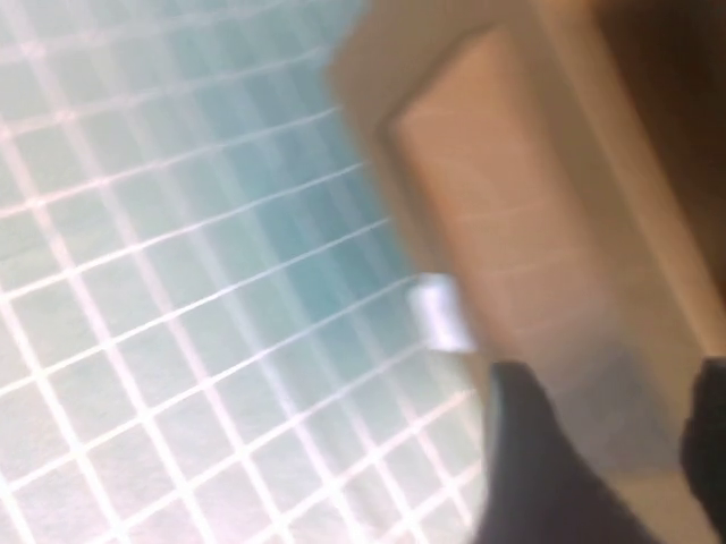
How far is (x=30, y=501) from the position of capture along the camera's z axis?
0.366 metres

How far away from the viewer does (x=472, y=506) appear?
0.481 meters

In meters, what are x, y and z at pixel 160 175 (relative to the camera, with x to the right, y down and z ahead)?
(-0.131, -0.071, 0.466)

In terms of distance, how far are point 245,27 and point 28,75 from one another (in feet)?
0.562

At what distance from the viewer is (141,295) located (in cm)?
43.1

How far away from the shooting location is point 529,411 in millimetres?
94

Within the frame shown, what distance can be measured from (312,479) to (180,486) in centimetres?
8.3

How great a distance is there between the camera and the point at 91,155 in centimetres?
44.9

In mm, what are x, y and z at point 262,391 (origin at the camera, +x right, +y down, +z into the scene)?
(-59, 73, 443)

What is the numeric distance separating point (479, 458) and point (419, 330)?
10.2 cm

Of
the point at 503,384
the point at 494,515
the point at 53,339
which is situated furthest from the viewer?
the point at 53,339

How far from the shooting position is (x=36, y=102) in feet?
1.463

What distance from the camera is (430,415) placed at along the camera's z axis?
0.493 metres

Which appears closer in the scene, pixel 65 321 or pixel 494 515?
pixel 494 515

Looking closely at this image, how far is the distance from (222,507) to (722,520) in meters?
0.343

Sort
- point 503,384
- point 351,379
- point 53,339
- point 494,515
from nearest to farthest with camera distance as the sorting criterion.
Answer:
point 494,515 → point 503,384 → point 53,339 → point 351,379

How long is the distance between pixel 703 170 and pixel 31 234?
0.382 meters

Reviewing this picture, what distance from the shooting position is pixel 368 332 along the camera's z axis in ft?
1.621

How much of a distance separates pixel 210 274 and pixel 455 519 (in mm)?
236

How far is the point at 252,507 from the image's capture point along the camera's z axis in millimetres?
415

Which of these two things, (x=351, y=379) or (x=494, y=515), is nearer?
(x=494, y=515)

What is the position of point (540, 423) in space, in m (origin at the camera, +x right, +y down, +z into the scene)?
(0.024, 0.019, 0.090)

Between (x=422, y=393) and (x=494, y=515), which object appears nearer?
(x=494, y=515)
